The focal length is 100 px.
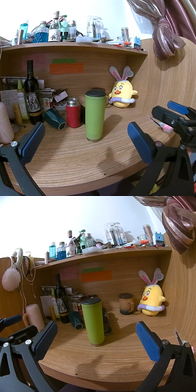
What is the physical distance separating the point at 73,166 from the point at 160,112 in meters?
0.259

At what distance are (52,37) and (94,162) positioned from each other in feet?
1.547

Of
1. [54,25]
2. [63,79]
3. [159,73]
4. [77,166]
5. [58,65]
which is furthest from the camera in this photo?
[63,79]

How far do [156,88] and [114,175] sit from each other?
46.3cm

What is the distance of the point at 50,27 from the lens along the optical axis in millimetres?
302

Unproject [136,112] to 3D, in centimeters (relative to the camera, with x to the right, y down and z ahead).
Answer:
(24.7, 9.1, 59.7)

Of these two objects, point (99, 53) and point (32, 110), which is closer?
point (32, 110)

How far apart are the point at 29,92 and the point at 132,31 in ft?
2.573

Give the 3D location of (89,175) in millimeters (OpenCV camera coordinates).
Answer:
(-15, 208, 205)

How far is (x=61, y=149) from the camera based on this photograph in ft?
0.938

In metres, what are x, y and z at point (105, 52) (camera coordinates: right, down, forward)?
(0.047, -0.266, 0.534)

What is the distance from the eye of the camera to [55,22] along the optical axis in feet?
1.000

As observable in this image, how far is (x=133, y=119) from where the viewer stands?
0.509 meters

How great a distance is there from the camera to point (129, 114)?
56.8 cm

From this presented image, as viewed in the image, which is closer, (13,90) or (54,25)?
(54,25)

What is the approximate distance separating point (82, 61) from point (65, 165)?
21.67 inches

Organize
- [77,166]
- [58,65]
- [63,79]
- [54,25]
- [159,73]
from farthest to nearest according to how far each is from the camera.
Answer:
[63,79]
[58,65]
[159,73]
[54,25]
[77,166]

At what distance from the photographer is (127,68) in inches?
26.04

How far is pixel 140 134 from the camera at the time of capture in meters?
0.088

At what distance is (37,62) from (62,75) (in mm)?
173

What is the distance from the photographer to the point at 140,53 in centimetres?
48.5

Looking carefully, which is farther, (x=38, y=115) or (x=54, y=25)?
(x=38, y=115)

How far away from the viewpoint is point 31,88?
1.109 feet
